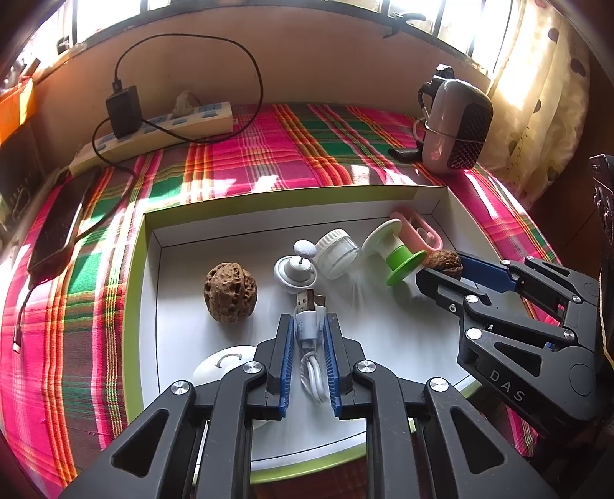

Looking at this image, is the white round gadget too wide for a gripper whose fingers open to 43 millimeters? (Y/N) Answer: N
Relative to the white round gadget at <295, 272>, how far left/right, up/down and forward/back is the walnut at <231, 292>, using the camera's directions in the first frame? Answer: left: 31 millimeters, down: 9 millimeters, back: 19 millimeters
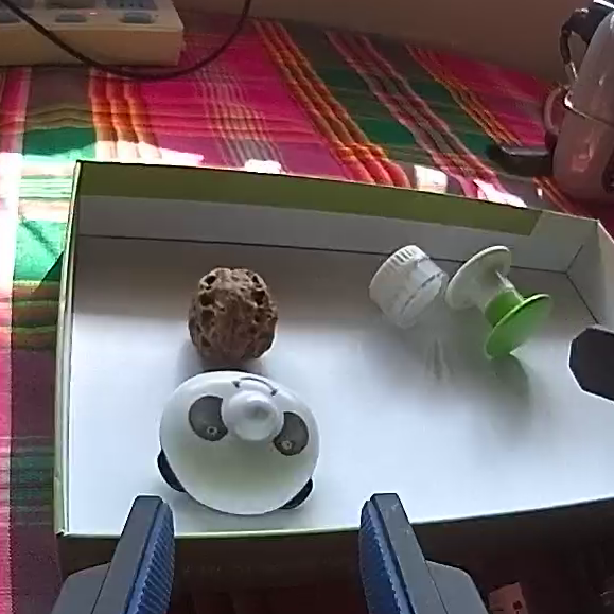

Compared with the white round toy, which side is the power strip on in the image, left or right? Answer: left
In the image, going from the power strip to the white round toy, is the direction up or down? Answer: down
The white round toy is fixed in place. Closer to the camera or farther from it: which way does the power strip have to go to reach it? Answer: closer
